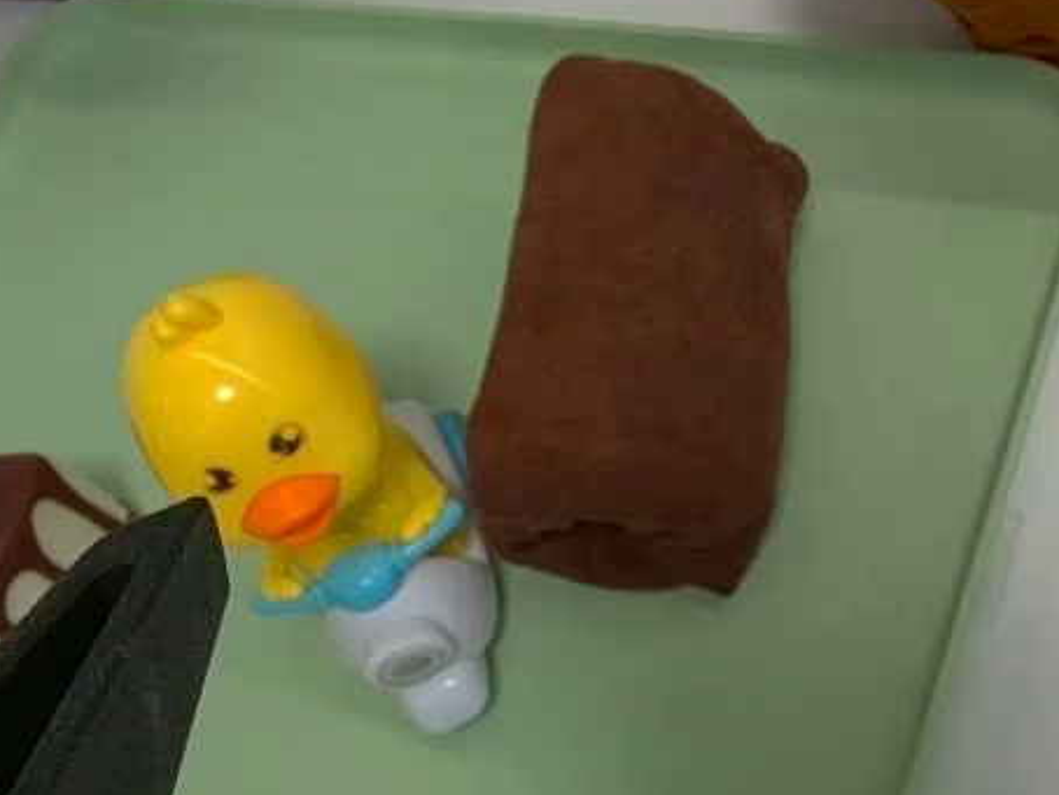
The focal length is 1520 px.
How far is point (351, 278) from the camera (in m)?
0.459
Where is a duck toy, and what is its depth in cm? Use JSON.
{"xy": [327, 469], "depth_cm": 31.8}
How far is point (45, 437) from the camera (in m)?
0.469
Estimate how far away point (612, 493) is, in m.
0.342
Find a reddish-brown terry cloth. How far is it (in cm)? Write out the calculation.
Pixel: (626, 423)
Opposite edges: (608, 585), (672, 71)
Apparent size = sqrt((672 - 608)^2 + (585 - 71)^2) = 518 px
Real size ≈ 12.6 cm
Distance = focal length * real size / apparent size = 1520 * 12.6 / 518 = 37.0 cm
